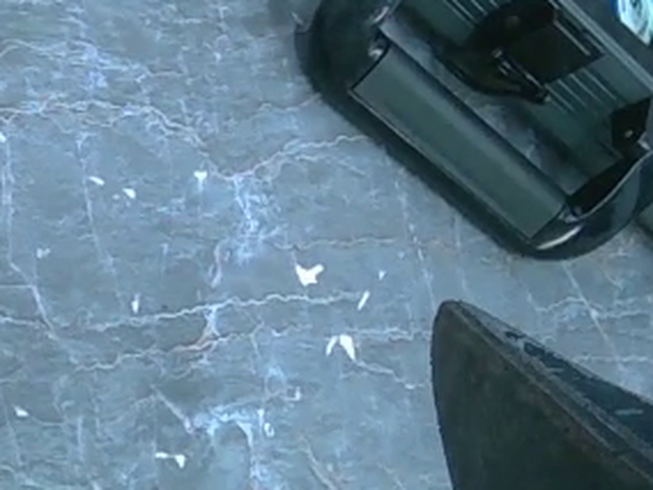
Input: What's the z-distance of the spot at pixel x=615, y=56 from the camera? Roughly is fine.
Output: The depth is 35 centimetres.
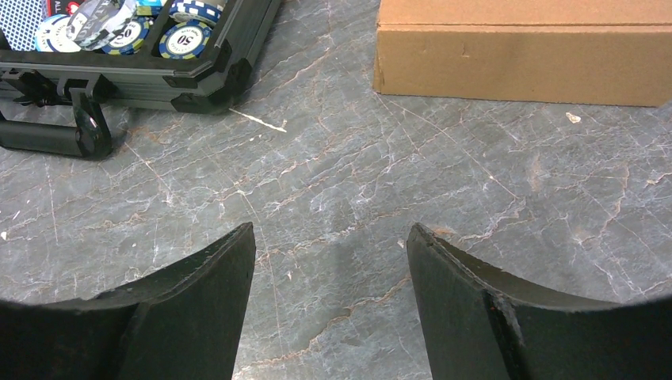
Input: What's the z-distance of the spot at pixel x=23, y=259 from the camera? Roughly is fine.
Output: The depth is 26 centimetres.
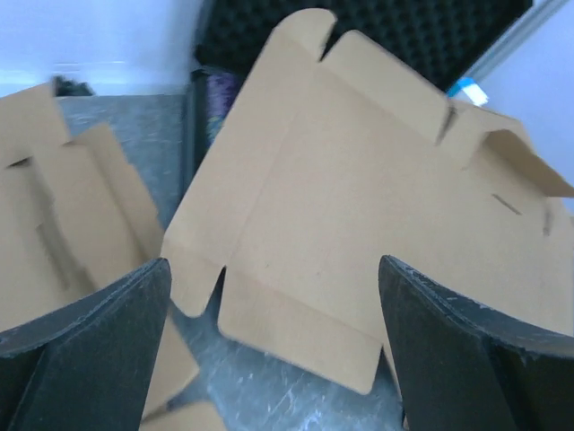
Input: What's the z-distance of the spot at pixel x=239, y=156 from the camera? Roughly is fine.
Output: The depth is 37 centimetres.
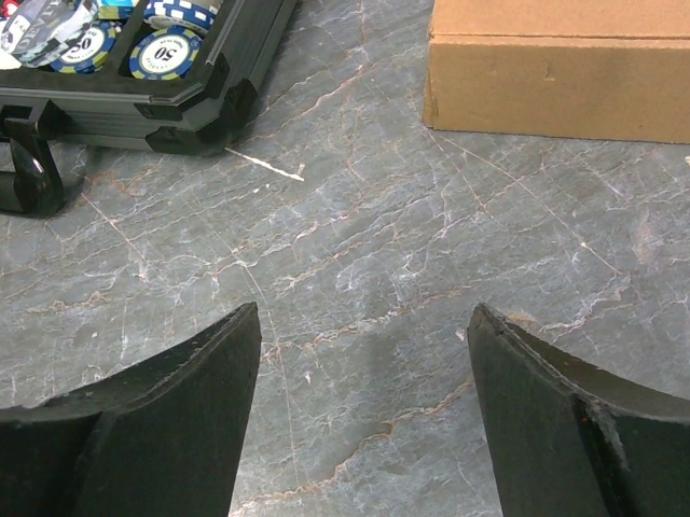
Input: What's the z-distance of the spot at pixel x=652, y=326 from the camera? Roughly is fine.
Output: The depth is 19 centimetres.
